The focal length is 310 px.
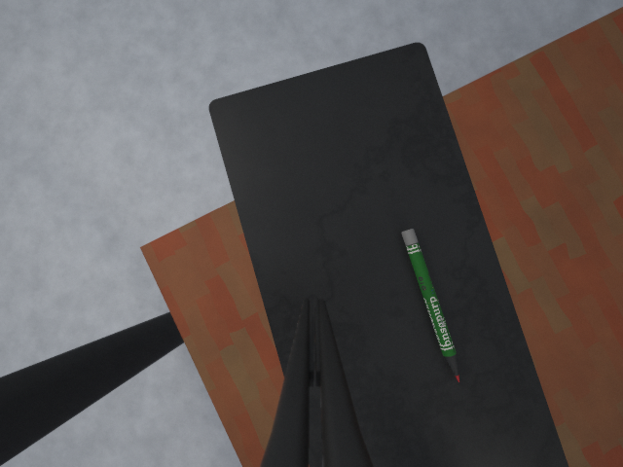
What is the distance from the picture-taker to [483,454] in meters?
0.293

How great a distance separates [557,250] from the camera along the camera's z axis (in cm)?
30.8

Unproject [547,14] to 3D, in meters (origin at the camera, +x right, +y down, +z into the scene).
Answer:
(0.755, -0.702, 0.996)

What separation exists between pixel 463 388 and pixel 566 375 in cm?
10.0

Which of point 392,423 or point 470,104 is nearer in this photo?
point 392,423

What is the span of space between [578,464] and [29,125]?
142.7 cm

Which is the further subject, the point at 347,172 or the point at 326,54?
the point at 326,54

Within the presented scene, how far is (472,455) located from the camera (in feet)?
0.960

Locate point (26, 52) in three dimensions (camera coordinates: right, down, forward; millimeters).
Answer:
(-903, -576, 987)

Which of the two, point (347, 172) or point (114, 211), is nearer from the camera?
point (347, 172)

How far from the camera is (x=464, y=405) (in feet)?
0.972

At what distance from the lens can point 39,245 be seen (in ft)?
3.087

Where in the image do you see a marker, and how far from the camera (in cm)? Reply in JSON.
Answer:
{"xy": [430, 299], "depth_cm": 29.2}

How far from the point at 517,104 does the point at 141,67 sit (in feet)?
3.522

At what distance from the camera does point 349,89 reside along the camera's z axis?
0.320 m

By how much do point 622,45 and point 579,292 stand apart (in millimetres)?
262

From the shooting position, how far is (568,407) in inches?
11.70

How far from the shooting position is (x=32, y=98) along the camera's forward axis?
976 millimetres
